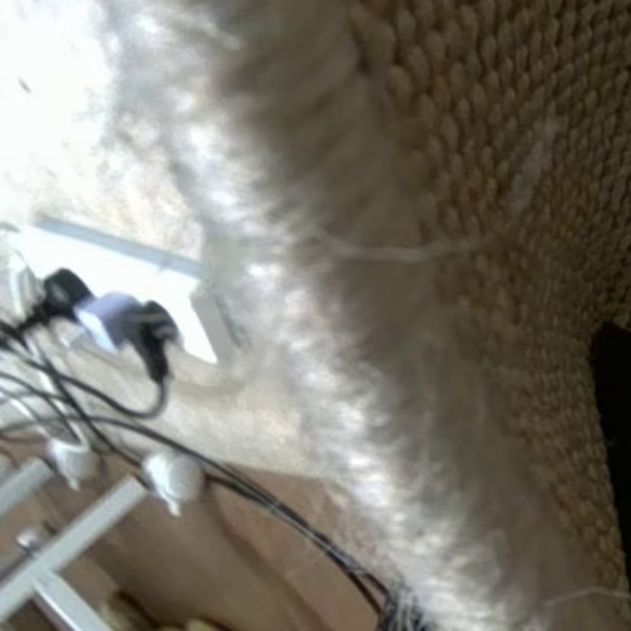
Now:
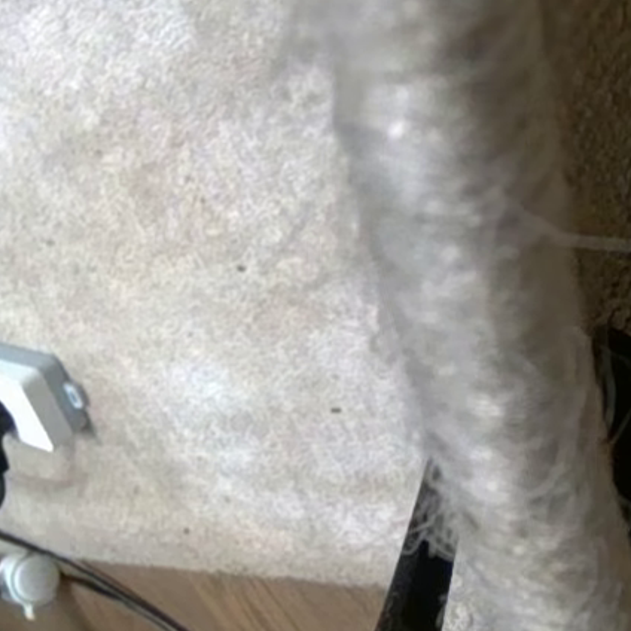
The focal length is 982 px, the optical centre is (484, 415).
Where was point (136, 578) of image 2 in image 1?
[280, 484]
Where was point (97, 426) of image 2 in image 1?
[252, 340]
